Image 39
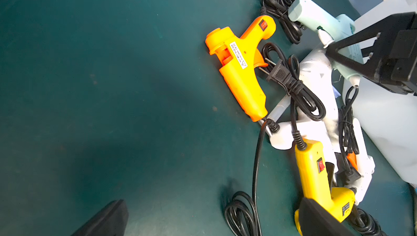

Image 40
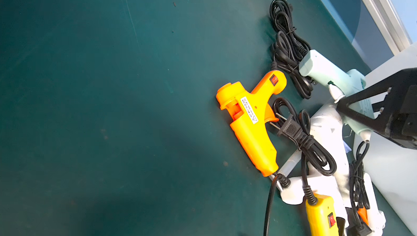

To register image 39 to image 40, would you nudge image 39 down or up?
down

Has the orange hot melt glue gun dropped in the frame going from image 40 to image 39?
no

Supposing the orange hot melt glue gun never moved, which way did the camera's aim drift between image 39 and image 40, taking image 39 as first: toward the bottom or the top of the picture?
the top

